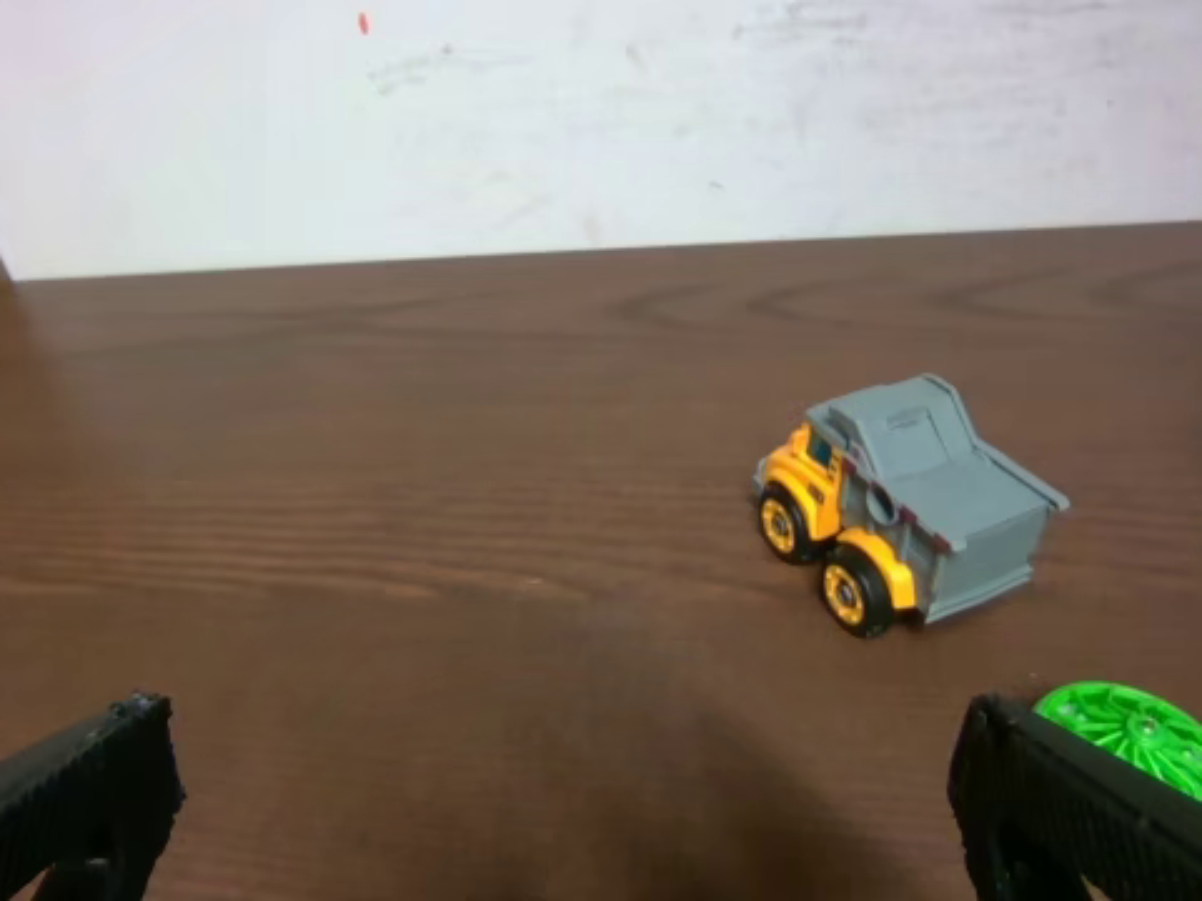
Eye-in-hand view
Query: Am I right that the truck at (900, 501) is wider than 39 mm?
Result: Yes.
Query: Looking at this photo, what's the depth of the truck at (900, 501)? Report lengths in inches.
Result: 10.4 in from the camera.
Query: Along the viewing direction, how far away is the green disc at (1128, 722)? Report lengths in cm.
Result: Roughly 23.3 cm from the viewpoint.
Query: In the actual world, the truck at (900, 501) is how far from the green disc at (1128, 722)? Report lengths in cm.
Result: Just about 8.8 cm.
